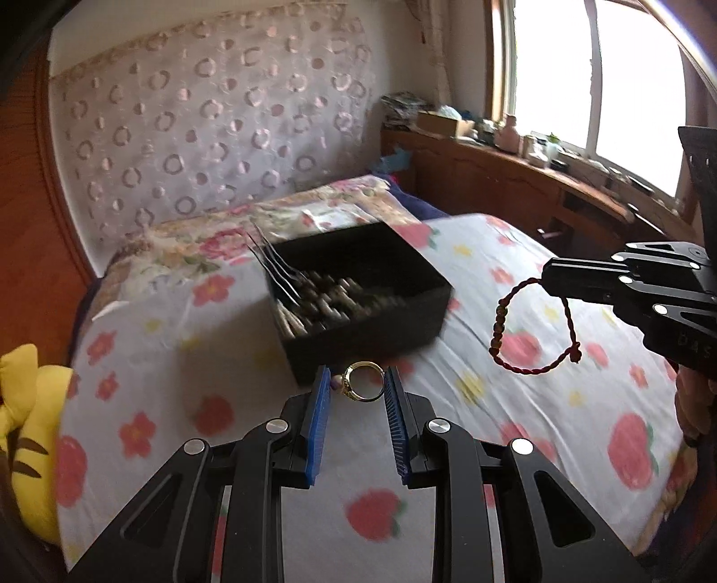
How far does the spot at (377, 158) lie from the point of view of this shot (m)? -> 1.991 m
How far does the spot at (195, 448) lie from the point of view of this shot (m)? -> 0.062 m
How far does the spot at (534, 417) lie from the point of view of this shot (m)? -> 0.165 m
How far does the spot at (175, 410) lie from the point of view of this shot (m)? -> 0.172 m
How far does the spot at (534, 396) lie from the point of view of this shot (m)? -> 0.178 m
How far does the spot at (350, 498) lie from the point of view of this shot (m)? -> 0.135 m
